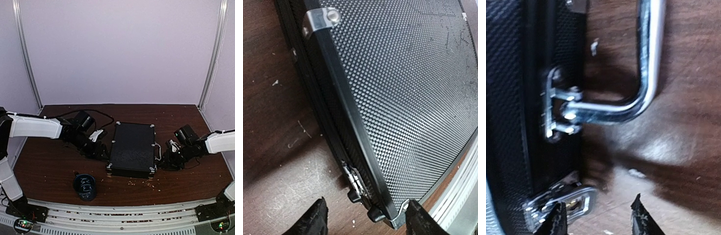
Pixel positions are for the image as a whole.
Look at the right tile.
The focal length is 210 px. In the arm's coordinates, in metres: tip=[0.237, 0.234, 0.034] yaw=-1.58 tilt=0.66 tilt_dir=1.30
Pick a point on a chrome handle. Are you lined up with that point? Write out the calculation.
Chrome handle: at (649, 50)
Spot straight below the gripper: (622, 188)
Gap right in the picture ≈ 0.015 m
Gap up in the picture ≈ 0.076 m
Picture right, in the arm's axes = (cos(yaw), sin(yaw)) = (cos(-1.58), sin(-1.58)) = (-0.009, -1.000)
Picture up, in the arm's axes = (-sin(yaw), cos(yaw)) = (1.000, -0.009)
Move = gap right × picture right + gap up × picture up = 0.015 × (-0.009, -1.000) + 0.076 × (1.000, -0.009) = (0.076, -0.016) m
Target = tip + move = (0.237, 0.234) + (0.076, -0.016) = (0.313, 0.218) m
Distance to move = √(0.076² + (-0.016)²) = 0.078 m
Lined up (within 0.02 m)? 0.078 ≥ 0.02, so no
